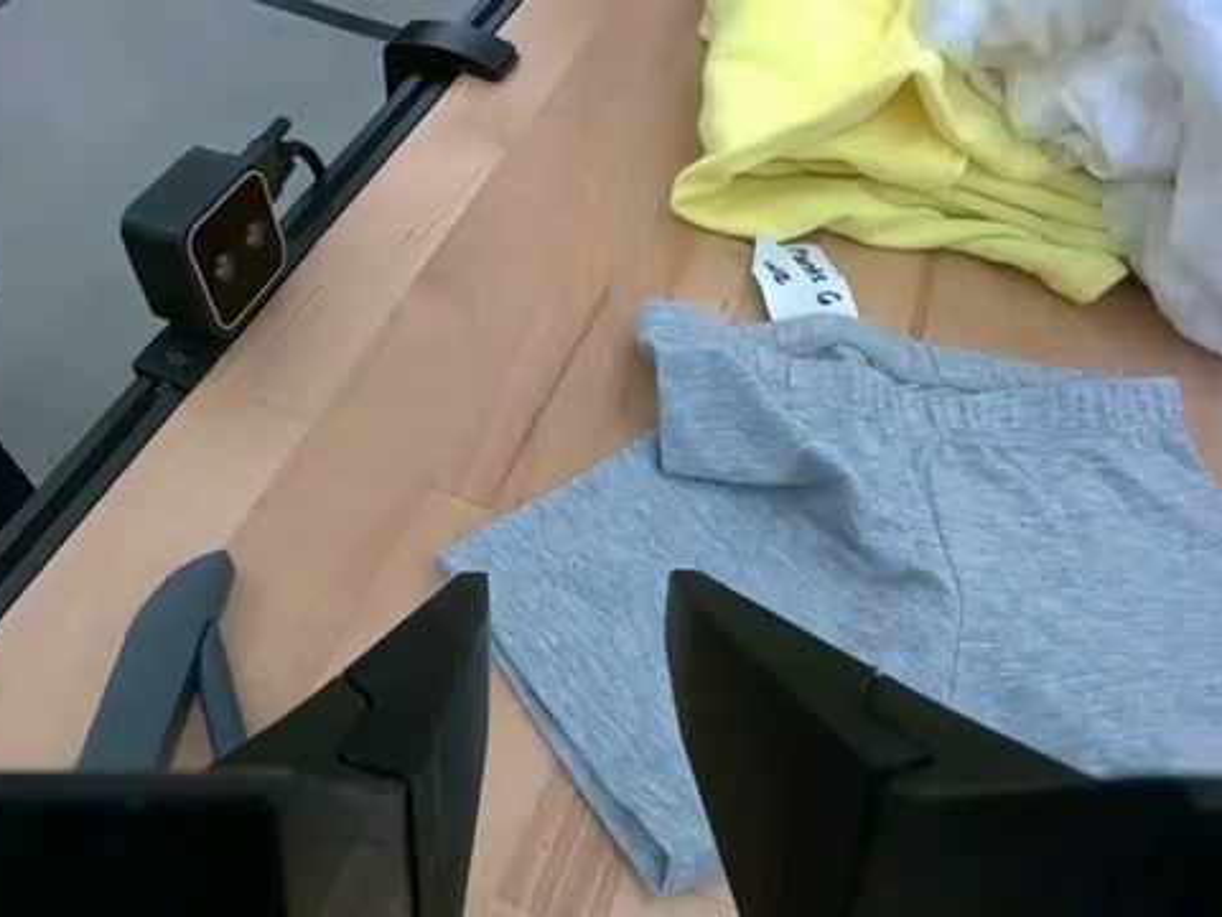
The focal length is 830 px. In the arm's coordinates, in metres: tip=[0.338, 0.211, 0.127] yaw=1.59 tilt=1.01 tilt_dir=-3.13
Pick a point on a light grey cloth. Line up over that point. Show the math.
Light grey cloth: at (958, 500)
Going straight down, the gripper lands at: (528, 839)
Offset right in the image ~ 0.146 m
Offset up in the image ~ 0.106 m
Image right, in the arm's axes = (cos(yaw), sin(yaw)) = (cos(1.59), sin(1.59)) = (-0.019, 1.000)
Image up, in the arm's axes = (-sin(yaw), cos(yaw)) = (-1.000, -0.019)
Move = offset right * image right + offset up * image up = 0.146 * (-0.019, 1.000) + 0.106 * (-1.000, -0.019) = (-0.109, 0.144) m
Target = tip + move = (0.338, 0.211) + (-0.109, 0.144) = (0.229, 0.355) m
Length of the move = sqrt((-0.109)**2 + 0.144**2) = 0.181 m
Already lined up (within 0.02 m)? 0.181 >= 0.02, so no
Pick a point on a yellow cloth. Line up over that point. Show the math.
Yellow cloth: at (861, 149)
Going straight down, the gripper lands at: (528, 839)
Offset right in the image ~ 0.135 m
Offset up in the image ~ 0.243 m
Image right, in the arm's axes = (cos(yaw), sin(yaw)) = (cos(1.59), sin(1.59)) = (-0.019, 1.000)
Image up, in the arm's axes = (-sin(yaw), cos(yaw)) = (-1.000, -0.019)
Move = offset right * image right + offset up * image up = 0.135 * (-0.019, 1.000) + 0.243 * (-1.000, -0.019) = (-0.246, 0.130) m
Target = tip + move = (0.338, 0.211) + (-0.246, 0.130) = (0.092, 0.341) m
Length of the move = sqrt((-0.246)**2 + 0.130**2) = 0.278 m
Already lined up (within 0.02 m)? 0.278 >= 0.02, so no
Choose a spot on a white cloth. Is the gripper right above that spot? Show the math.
White cloth: at (1149, 85)
Going straight down, the gripper lands at: (528, 839)
Offset right in the image ~ 0.221 m
Offset up in the image ~ 0.232 m
Image right, in the arm's axes = (cos(yaw), sin(yaw)) = (cos(1.59), sin(1.59)) = (-0.019, 1.000)
Image up, in the arm's axes = (-sin(yaw), cos(yaw)) = (-1.000, -0.019)
Move = offset right * image right + offset up * image up = 0.221 * (-0.019, 1.000) + 0.232 * (-1.000, -0.019) = (-0.236, 0.217) m
Target = tip + move = (0.338, 0.211) + (-0.236, 0.217) = (0.102, 0.428) m
Length of the move = sqrt((-0.236)**2 + 0.217**2) = 0.321 m
Lined up (within 0.02 m)? 0.321 >= 0.02, so no
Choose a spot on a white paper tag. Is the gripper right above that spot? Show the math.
White paper tag: at (800, 281)
Going straight down, the gripper lands at: (528, 839)
Offset right in the image ~ 0.112 m
Offset up in the image ~ 0.204 m
Image right, in the arm's axes = (cos(yaw), sin(yaw)) = (cos(1.59), sin(1.59)) = (-0.019, 1.000)
Image up, in the arm's axes = (-sin(yaw), cos(yaw)) = (-1.000, -0.019)
Move = offset right * image right + offset up * image up = 0.112 * (-0.019, 1.000) + 0.204 * (-1.000, -0.019) = (-0.206, 0.108) m
Target = tip + move = (0.338, 0.211) + (-0.206, 0.108) = (0.132, 0.319) m
Length of the move = sqrt((-0.206)**2 + 0.108**2) = 0.233 m
Lined up (within 0.02 m)? 0.233 >= 0.02, so no
